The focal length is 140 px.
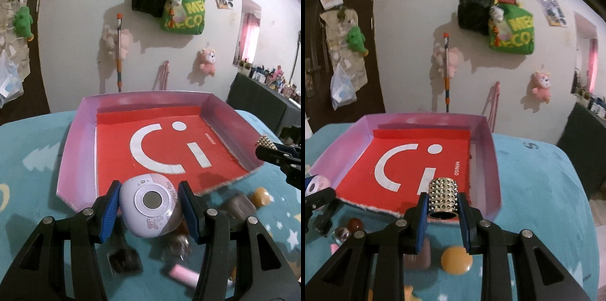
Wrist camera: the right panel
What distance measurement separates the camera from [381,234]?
62mm

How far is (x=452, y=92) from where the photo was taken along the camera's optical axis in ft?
3.69

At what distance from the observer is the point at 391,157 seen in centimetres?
29.2

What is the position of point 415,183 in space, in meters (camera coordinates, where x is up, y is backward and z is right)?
(-0.057, -0.238, -0.069)

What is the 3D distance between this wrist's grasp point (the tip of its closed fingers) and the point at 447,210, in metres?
0.03

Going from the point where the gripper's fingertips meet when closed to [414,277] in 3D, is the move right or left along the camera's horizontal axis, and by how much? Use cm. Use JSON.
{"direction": "left", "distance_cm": 3.6}

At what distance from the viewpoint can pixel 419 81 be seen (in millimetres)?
1104

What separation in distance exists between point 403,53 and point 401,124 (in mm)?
1030

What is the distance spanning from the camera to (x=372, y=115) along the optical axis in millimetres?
320

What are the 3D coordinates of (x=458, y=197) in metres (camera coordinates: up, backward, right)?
(-0.038, -0.112, 0.002)

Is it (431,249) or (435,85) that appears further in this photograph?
(435,85)

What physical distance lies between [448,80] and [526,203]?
0.96 metres

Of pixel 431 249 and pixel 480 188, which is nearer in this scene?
pixel 431 249

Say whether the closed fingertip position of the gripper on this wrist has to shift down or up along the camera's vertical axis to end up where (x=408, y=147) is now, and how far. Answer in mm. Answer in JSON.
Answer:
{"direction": "up", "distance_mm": 52}

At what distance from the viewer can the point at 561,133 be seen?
1122mm

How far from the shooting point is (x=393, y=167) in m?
0.27

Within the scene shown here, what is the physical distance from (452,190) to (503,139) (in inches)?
11.11

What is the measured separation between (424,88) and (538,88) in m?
0.94

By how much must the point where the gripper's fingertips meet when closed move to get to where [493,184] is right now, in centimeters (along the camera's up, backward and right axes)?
(0.1, -5.6, 6.3)

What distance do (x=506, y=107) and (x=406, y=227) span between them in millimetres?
1223

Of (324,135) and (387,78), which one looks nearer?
(324,135)

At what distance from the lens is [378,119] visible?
1.069ft

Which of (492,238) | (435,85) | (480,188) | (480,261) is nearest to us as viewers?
(492,238)

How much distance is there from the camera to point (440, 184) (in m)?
0.12

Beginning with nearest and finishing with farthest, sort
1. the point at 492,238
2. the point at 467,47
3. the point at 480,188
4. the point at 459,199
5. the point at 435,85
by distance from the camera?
the point at 492,238 < the point at 459,199 < the point at 480,188 < the point at 467,47 < the point at 435,85

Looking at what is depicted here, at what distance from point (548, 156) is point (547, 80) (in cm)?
88.2

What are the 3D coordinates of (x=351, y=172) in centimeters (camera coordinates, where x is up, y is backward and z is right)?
(-4.5, -24.6, -22.5)
